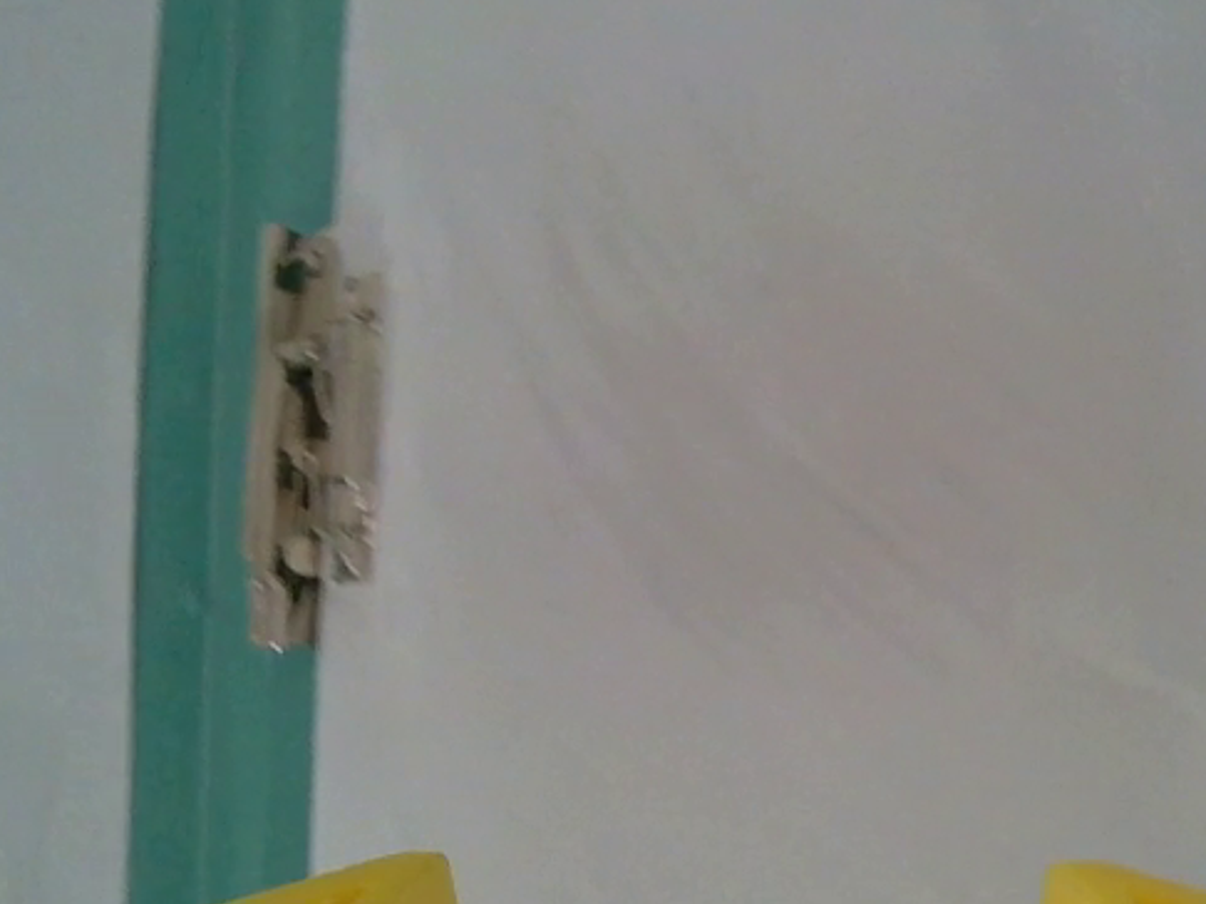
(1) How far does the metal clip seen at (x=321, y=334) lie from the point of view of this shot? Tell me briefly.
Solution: Somewhere near 22.4 cm.
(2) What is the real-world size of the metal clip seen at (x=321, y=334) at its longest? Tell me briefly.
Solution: That's around 9.5 cm.
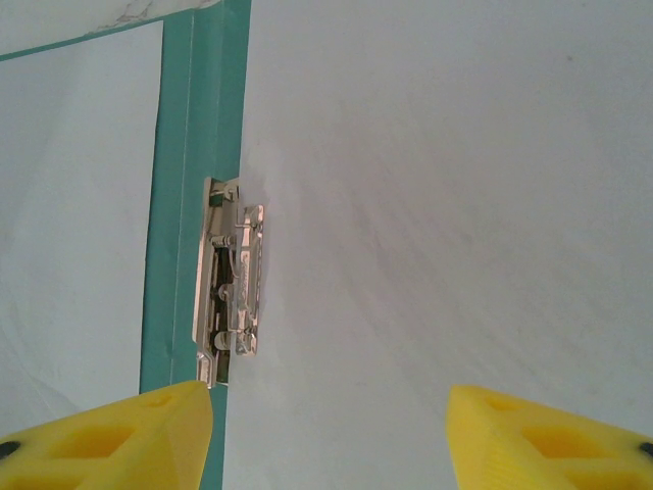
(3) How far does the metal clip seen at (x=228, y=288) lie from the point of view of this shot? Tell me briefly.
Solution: Somewhere near 19.3 cm.
